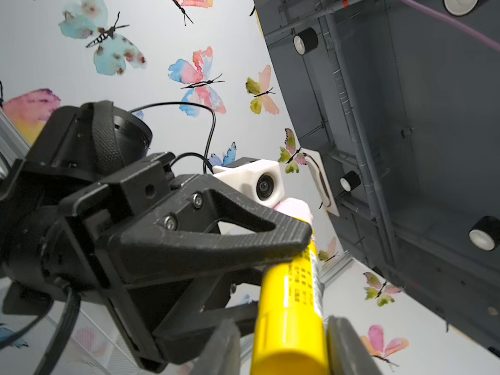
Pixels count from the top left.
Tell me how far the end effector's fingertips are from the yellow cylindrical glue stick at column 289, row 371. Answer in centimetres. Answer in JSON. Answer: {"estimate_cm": 1.6}
